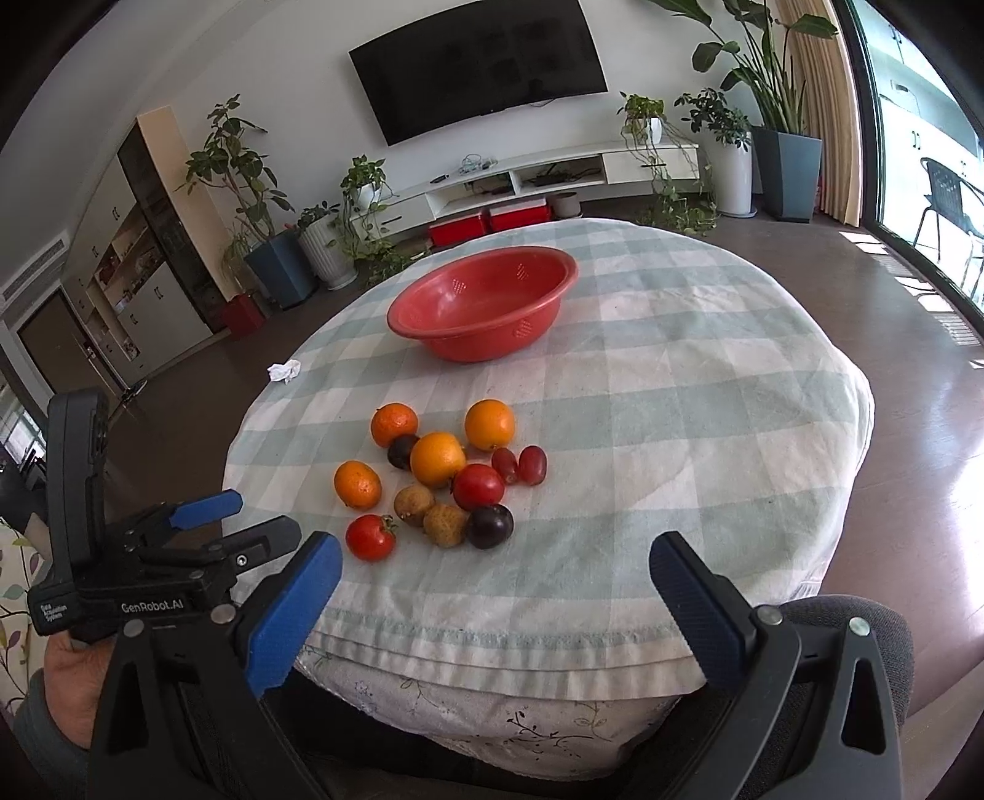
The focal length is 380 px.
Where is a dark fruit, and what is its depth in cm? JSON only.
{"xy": [490, 523], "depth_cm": 21.2}
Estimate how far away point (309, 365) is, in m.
0.47
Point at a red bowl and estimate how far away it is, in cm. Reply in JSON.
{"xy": [490, 304], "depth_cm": 43.0}
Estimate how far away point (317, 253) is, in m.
2.05
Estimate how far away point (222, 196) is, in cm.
202.4
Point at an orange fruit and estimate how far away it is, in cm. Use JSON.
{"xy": [357, 484], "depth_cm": 25.7}
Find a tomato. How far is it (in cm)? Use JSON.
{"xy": [370, 540], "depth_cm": 22.7}
